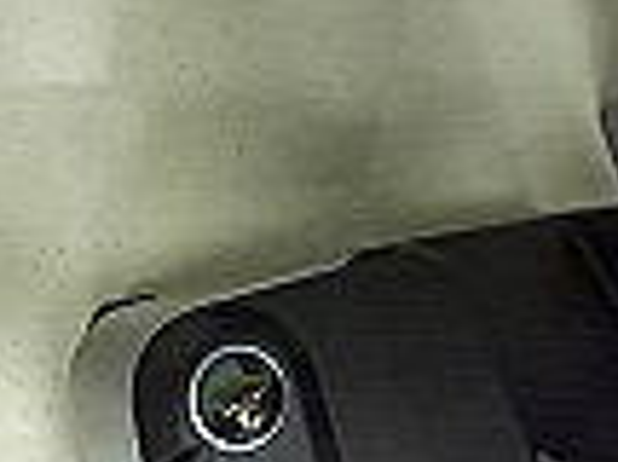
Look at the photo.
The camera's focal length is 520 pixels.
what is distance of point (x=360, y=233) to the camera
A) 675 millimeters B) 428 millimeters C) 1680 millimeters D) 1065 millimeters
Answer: A) 675 millimeters
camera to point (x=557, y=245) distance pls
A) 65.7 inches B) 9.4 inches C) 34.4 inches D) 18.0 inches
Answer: D) 18.0 inches
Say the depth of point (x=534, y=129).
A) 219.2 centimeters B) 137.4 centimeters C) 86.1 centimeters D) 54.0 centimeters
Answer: C) 86.1 centimeters
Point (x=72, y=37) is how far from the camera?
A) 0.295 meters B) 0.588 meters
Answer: B) 0.588 meters
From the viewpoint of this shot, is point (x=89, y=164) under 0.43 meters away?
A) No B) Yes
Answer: A) No
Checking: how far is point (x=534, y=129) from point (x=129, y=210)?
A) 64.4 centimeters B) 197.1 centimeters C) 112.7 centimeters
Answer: A) 64.4 centimeters
